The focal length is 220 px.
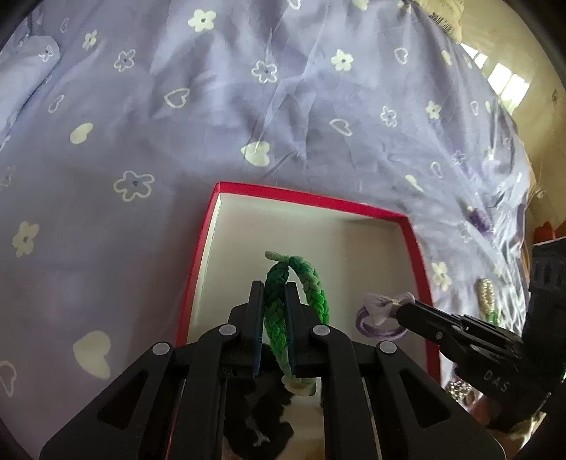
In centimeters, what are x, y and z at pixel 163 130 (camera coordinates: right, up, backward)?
(-13.1, 12.3, -21.8)

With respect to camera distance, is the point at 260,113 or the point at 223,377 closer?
the point at 223,377

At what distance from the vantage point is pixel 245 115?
0.853ft

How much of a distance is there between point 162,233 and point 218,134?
0.144m

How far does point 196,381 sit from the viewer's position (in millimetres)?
52

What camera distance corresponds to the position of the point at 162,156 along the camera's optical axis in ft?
0.666

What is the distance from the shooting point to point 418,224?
0.249 meters

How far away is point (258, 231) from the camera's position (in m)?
0.197

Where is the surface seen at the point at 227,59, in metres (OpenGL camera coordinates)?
(-0.067, 0.259, -0.244)

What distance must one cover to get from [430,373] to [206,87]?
1.386 feet

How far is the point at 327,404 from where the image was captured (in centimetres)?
4.8

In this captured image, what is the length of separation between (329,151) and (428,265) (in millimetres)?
197

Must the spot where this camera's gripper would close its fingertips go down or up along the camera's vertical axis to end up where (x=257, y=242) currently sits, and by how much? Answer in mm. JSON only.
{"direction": "up", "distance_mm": 27}

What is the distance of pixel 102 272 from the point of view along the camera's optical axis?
0.131 m

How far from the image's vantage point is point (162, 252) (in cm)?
15.6

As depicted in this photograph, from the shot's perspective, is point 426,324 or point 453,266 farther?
point 453,266

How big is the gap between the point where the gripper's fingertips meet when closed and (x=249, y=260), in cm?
5.6

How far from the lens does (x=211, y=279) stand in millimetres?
165

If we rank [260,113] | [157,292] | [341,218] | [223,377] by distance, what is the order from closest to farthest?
[223,377], [157,292], [341,218], [260,113]

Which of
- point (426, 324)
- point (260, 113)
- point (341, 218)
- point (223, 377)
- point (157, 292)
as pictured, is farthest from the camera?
point (260, 113)

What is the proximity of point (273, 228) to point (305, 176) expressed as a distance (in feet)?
0.277

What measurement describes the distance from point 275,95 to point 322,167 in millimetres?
138

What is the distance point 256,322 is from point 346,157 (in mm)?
253

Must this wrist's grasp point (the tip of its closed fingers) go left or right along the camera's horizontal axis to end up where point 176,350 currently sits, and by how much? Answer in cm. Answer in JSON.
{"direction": "left", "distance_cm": 3.7}

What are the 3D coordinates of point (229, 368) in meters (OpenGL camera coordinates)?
(-0.015, -0.047, -0.065)

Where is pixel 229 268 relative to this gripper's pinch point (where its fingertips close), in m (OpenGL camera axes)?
(-0.035, 0.006, -0.043)

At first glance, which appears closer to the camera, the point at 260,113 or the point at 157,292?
the point at 157,292
